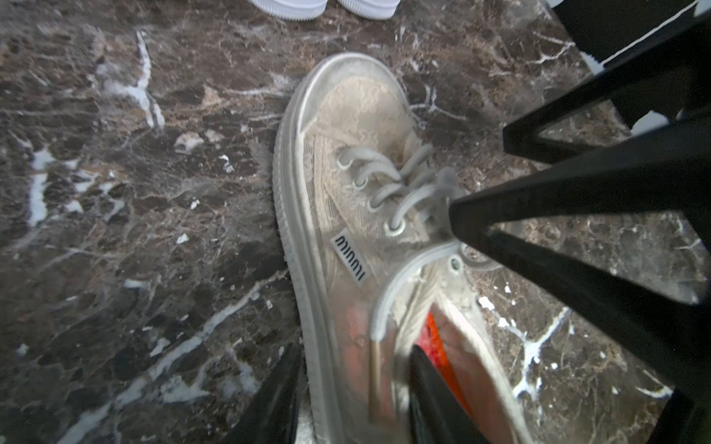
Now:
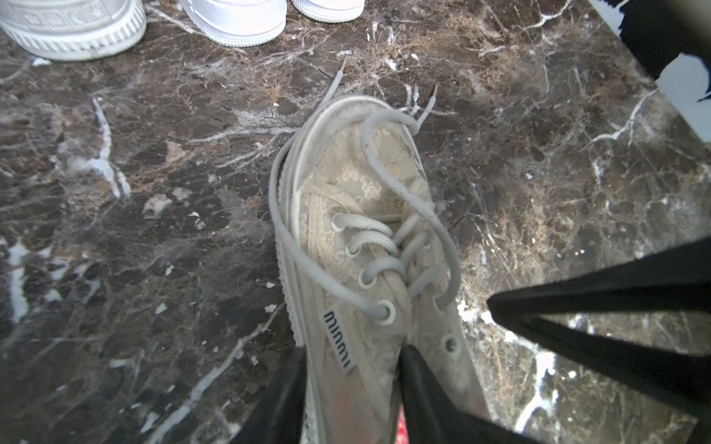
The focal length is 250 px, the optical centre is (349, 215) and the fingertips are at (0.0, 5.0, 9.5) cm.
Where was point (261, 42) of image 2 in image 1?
[301, 19]
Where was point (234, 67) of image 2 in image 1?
[274, 35]
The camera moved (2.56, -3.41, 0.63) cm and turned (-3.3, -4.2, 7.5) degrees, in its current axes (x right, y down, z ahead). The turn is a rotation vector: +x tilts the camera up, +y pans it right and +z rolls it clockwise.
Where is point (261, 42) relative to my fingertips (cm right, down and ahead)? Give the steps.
Match in image 1: (301, 19)
Lens distortion: small
Corrected for the turn = (301, 19) rotated by (3.3, 4.2, -7.5) degrees = (291, 5)
Parallax in y = 5 - 42 = -37 px
Pixels from centre = 5 - 215 = -210 px
Depth = (focal length * move down - pixels from centre * move ahead) / parallax = (250 * (-3.41) - (-210) * 0.63) / (-37) = (-852.5 - (-132.3)) / (-37) = -720.2 / (-37) = 19.5 cm
Right of the camera ≈ -6.8 cm
Down from the camera ≈ -12.6 cm
Offset = (right, down, depth) - fingertips = (-6.8, -12.6, 19.5) - (0.0, 5.0, 9.5) = (-6.8, -17.6, 10.0) cm
Between the fingers? no
